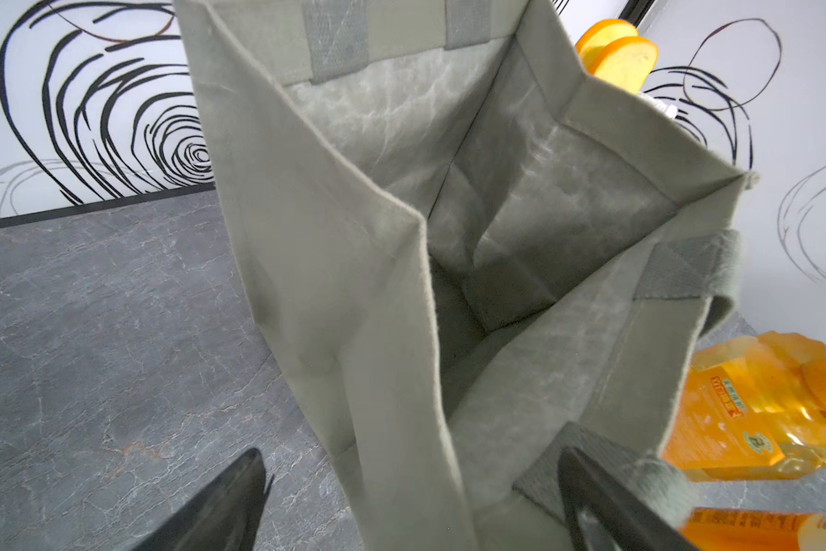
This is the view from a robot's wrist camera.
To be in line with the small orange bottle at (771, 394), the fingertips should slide 259 millimetres to the right.
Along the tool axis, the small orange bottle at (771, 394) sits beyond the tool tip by 103 millimetres.
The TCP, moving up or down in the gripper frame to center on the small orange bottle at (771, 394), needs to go 80 millimetres down.
